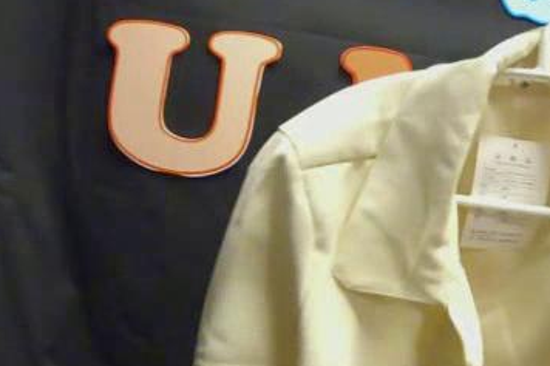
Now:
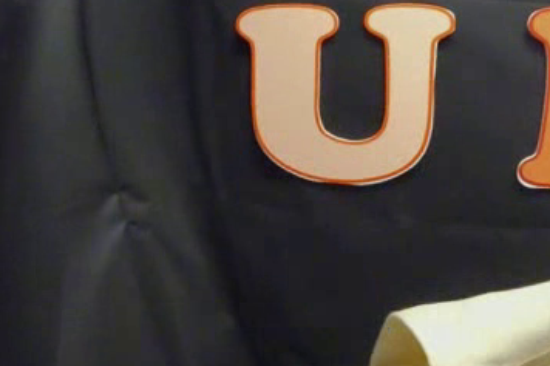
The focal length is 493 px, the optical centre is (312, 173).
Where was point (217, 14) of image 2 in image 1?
[95, 21]
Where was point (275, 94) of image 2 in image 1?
[129, 94]
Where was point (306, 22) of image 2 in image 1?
[163, 37]
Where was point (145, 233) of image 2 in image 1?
[7, 200]
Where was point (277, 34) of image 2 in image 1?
[139, 45]
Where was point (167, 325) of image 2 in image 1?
[16, 284]
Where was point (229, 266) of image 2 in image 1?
[72, 238]
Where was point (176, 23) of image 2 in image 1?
[60, 25]
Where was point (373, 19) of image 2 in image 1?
[216, 41]
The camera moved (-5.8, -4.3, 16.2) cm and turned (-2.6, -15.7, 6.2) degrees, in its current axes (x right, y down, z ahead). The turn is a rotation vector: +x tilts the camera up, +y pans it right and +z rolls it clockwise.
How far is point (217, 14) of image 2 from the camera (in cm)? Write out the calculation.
Match in image 1: (95, 21)
Lens distortion: too large to triangulate
Depth ≈ 72.5 cm
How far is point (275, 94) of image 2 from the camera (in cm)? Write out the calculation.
Match in image 1: (129, 94)
Lens distortion: too large to triangulate
Depth ≈ 71.7 cm
